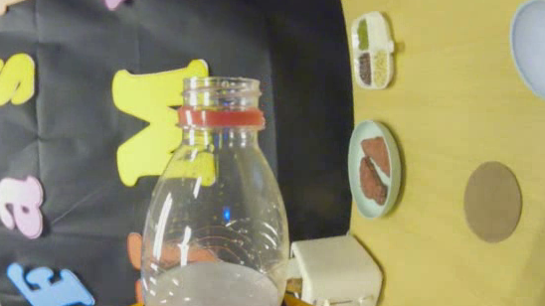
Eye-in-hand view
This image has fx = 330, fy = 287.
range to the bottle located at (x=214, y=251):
3.9 inches
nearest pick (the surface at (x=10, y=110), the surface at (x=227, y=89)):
the surface at (x=227, y=89)
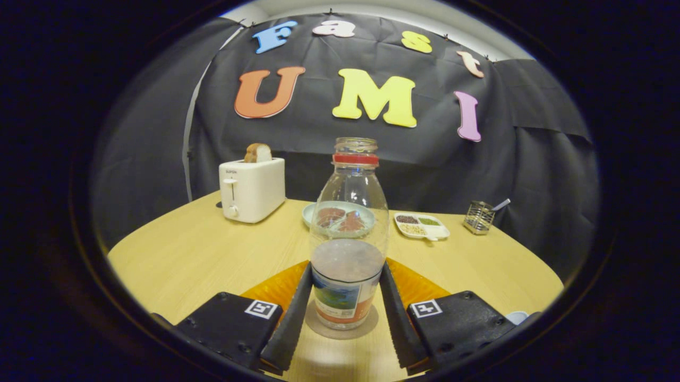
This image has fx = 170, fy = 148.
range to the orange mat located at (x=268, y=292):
3.3 inches
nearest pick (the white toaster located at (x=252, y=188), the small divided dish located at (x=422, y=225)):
the white toaster
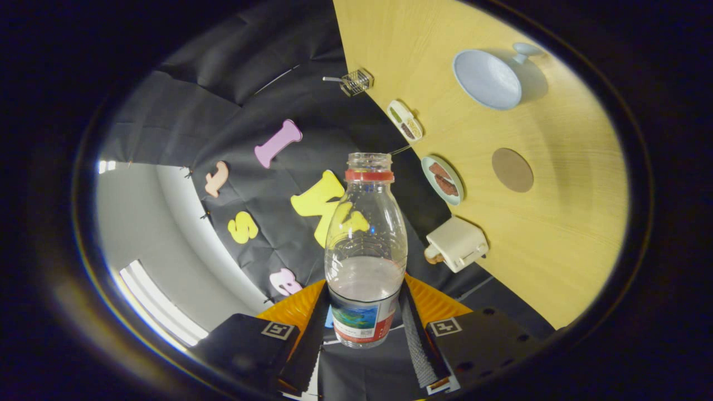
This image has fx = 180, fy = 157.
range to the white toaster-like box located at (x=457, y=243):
20.8 inches
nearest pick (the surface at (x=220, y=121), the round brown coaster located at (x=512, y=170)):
the round brown coaster located at (x=512, y=170)
